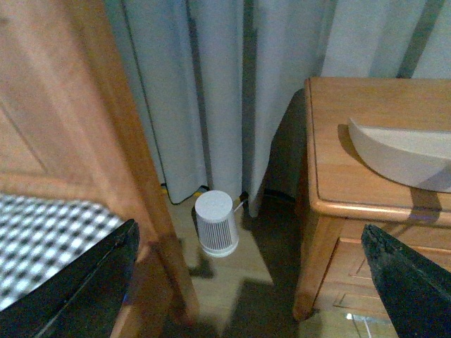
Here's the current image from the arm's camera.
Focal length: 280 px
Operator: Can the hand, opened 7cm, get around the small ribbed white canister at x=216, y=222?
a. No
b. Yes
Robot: a. No
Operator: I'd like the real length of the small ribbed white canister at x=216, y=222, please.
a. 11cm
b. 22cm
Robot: b. 22cm
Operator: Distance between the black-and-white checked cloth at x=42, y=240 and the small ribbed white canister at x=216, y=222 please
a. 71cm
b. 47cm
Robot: b. 47cm
